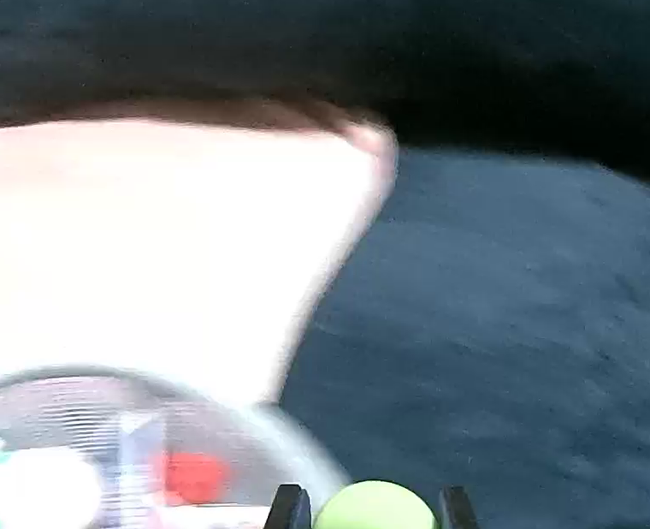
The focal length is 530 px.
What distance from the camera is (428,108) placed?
45.9cm

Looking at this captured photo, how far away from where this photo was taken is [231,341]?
0.312 m

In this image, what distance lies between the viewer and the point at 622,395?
1.010ft

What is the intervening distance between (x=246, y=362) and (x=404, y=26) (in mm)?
279

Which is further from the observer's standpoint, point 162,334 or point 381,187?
point 381,187

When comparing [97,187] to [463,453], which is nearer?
[463,453]

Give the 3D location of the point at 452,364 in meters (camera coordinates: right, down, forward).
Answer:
(0.080, 0.061, 0.318)

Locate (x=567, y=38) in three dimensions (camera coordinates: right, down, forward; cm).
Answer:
(18.6, -19.2, 36.8)

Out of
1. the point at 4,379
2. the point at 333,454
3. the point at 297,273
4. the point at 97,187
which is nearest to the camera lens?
the point at 4,379

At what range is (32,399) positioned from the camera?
20.6cm

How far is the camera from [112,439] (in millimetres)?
210

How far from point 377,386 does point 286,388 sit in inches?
2.11

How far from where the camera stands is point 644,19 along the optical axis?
347mm

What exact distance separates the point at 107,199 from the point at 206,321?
0.156 meters

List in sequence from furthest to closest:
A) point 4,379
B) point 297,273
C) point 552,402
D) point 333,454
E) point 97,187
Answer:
point 97,187 > point 297,273 > point 552,402 > point 333,454 > point 4,379

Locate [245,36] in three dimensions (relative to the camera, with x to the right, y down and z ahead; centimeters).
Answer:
(-6.8, -18.9, 40.3)

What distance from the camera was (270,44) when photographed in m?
0.406

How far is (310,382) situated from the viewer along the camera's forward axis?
11.78 inches

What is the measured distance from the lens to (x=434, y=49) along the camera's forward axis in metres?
0.396

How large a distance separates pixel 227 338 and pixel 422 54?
10.62 inches

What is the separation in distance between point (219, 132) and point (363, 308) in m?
0.240

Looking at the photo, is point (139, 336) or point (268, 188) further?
point (268, 188)

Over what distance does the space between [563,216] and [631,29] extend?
0.183 meters
